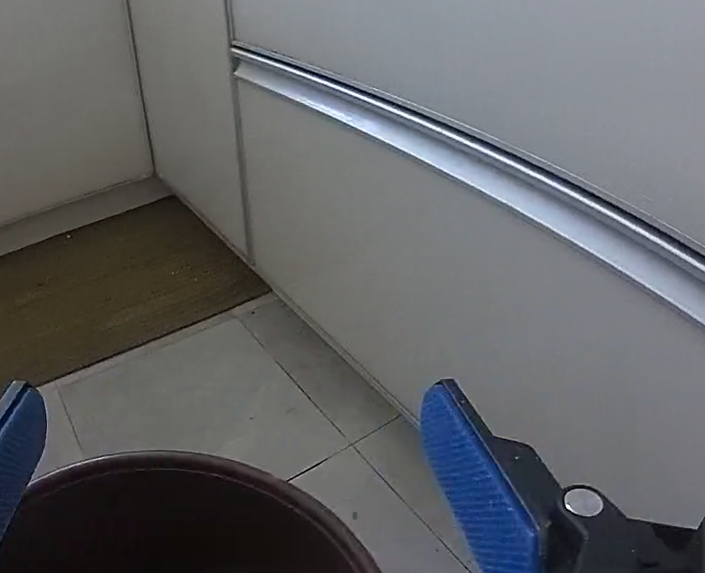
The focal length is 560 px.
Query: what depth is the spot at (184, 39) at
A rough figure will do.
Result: 70 cm.
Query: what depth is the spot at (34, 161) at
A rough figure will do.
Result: 87 cm.
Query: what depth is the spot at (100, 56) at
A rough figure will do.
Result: 85 cm.
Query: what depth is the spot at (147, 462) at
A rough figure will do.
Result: 31 cm.
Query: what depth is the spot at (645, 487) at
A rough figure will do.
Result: 35 cm.
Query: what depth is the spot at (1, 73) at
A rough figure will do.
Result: 75 cm.
